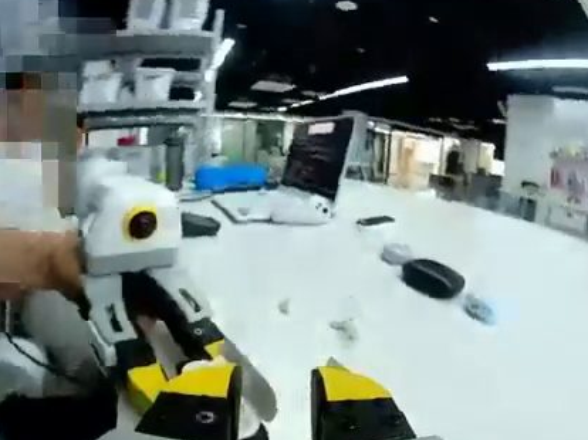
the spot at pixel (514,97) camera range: 386.0 cm
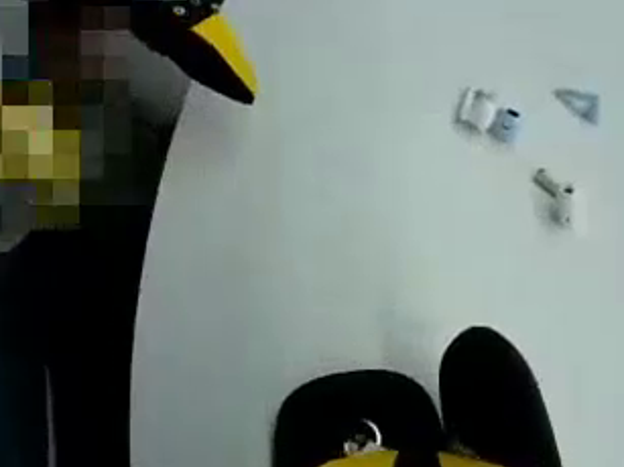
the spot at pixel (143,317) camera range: 17.5 cm
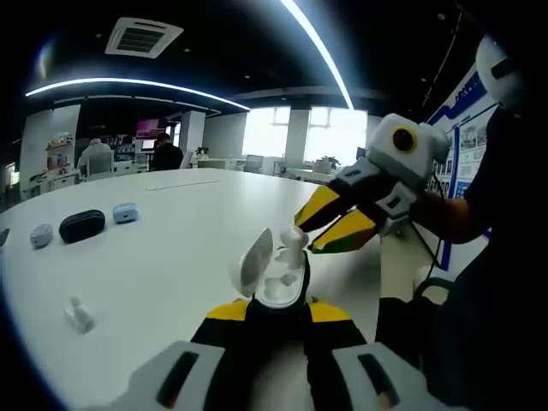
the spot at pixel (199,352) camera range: 5.0 cm
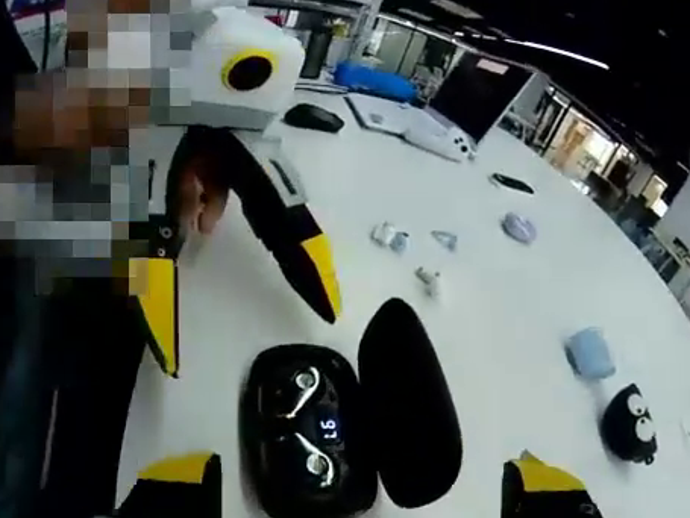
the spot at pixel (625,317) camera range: 34.0 cm
